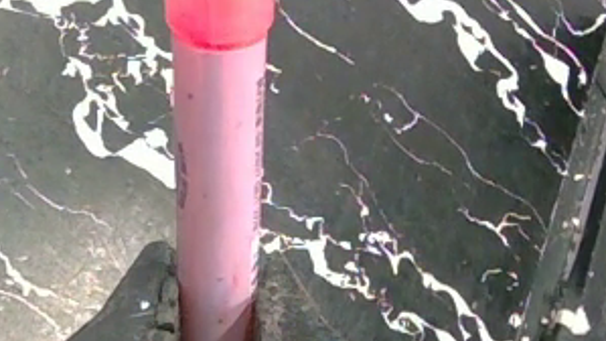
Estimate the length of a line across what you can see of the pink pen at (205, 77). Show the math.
True span ≈ 1.0 cm
Edges: (173, 79), (264, 75)
Span in pixels = √((264 - 173)² + (79 - 75)²) = 91 px
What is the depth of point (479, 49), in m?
0.416
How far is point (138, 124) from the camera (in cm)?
30.9
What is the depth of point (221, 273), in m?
0.112
